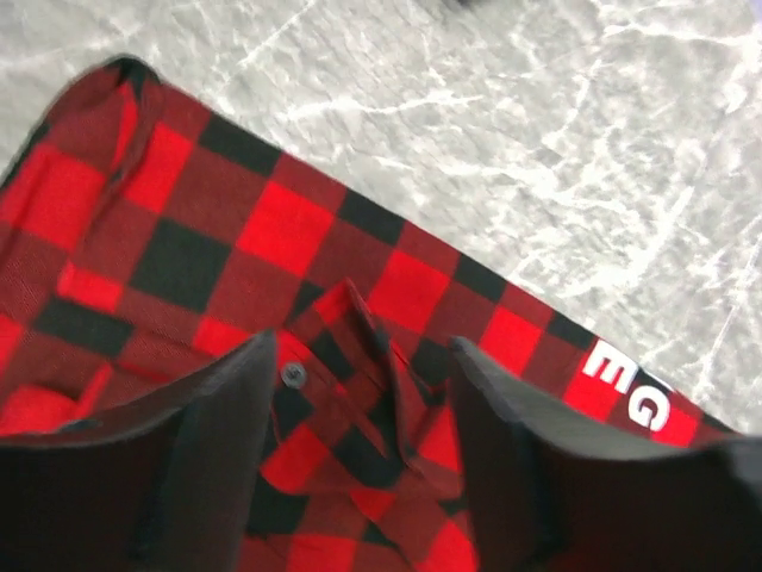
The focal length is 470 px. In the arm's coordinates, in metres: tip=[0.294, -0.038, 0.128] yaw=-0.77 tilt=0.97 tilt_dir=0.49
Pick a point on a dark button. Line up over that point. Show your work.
Dark button: pixel (292, 374)
Where the gripper would land: (286, 324)
Error right in the picture ≈ 0.001 m
Error up in the picture ≈ -0.025 m
Picture right, in the arm's axes = (cos(yaw), sin(yaw)) = (cos(-0.77), sin(-0.77)) = (0.718, -0.696)
Picture up, in the arm's axes = (-sin(yaw), cos(yaw)) = (0.696, 0.718)
Move = error right × picture right + error up × picture up = 0.001 × (0.718, -0.696) + (-0.025) × (0.696, 0.718) = (-0.017, -0.019) m
Goal = tip + move = (0.294, -0.038) + (-0.017, -0.019) = (0.277, -0.057) m
Distance to move = √((-0.017)² + (-0.019)²) = 0.025 m
Lined up to begin with (within 0.02 m)? 0.025 ≥ 0.02, so no
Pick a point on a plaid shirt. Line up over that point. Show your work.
Plaid shirt: pixel (164, 237)
Where the gripper would land: (286, 324)
Error right in the picture ≈ -0.061 m
Error up in the picture ≈ 0.043 m
Picture right, in the arm's axes = (cos(yaw), sin(yaw)) = (cos(-0.77), sin(-0.77)) = (0.718, -0.696)
Picture up, in the arm's axes = (-sin(yaw), cos(yaw)) = (0.696, 0.718)
Move = error right × picture right + error up × picture up = -0.061 × (0.718, -0.696) + 0.043 × (0.696, 0.718) = (-0.014, 0.073) m
Goal = tip + move = (0.294, -0.038) + (-0.014, 0.073) = (0.280, 0.035) m
Distance to move = √((-0.014)² + 0.073²) = 0.074 m
Lined up to begin with (within 0.02 m)? 0.074 ≥ 0.02, so no
